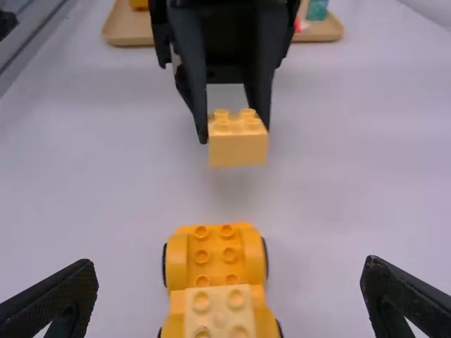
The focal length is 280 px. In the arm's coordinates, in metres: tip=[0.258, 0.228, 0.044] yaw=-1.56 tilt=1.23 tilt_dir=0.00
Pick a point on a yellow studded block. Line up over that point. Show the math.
Yellow studded block: pixel (237, 136)
Where the gripper would land: (224, 316)
Error right in the picture ≈ 0.005 m
Error up in the picture ≈ 0.077 m
Picture right, in the arm's axes = (cos(yaw), sin(yaw)) = (cos(-1.56), sin(-1.56)) = (0.011, -1.000)
Picture up, in the arm's axes = (-sin(yaw), cos(yaw)) = (1.000, 0.011)
Move = error right * picture right + error up * picture up = 0.005 * (0.011, -1.000) + 0.077 * (1.000, 0.011) = (0.077, -0.004) m
Goal = tip + move = (0.258, 0.228) + (0.077, -0.004) = (0.335, 0.224) m
Distance to move = sqrt(0.077^2 + (-0.004)^2) = 0.077 m
Lined up before the move (within 0.02 m)? 0.077 >= 0.02, so no
